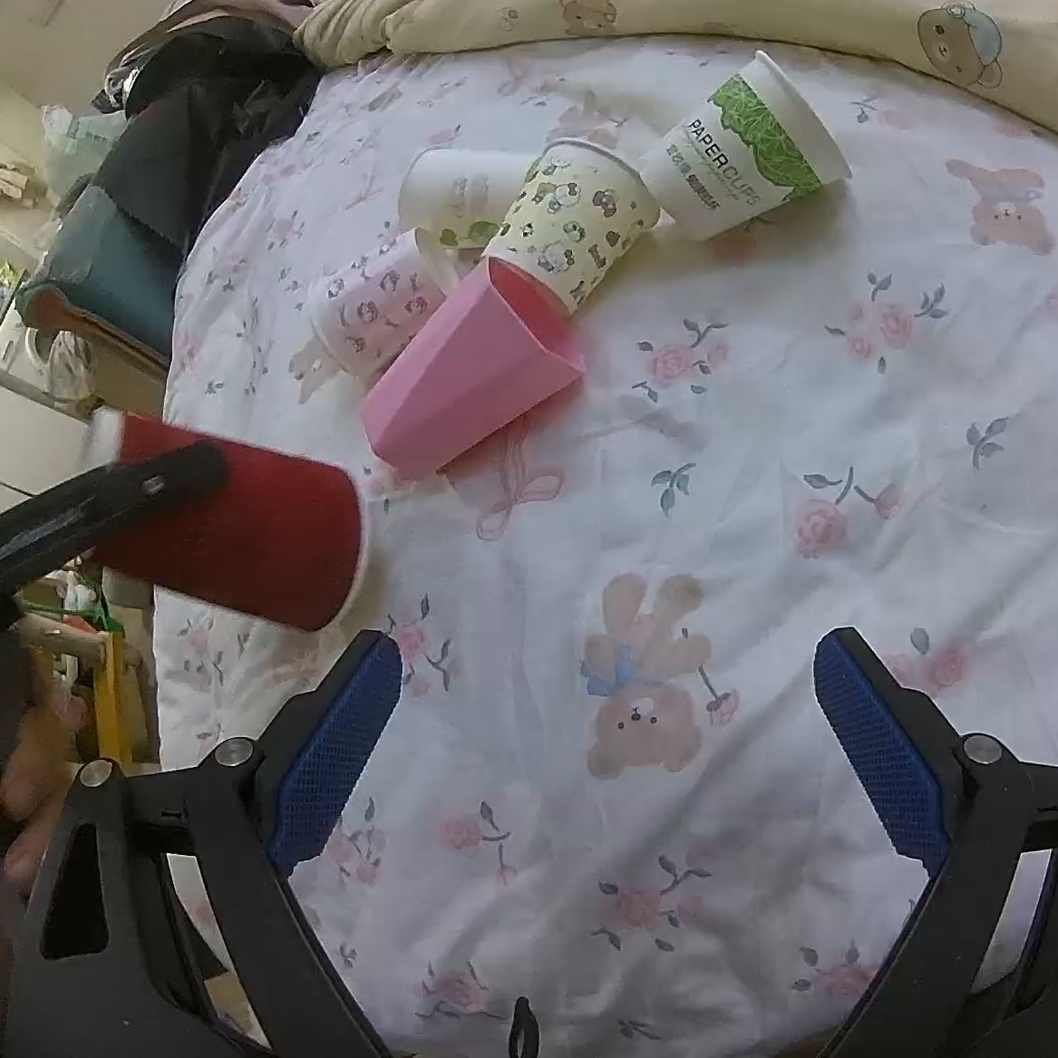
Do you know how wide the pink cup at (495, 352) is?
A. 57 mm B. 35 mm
A. 57 mm
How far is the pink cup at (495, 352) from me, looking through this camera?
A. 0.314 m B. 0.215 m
B. 0.215 m
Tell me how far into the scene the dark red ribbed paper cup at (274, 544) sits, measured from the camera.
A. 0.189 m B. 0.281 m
A. 0.189 m
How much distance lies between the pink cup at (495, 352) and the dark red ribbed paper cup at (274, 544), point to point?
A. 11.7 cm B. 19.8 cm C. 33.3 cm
A. 11.7 cm
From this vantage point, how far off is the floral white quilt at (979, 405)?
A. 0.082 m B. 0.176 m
B. 0.176 m
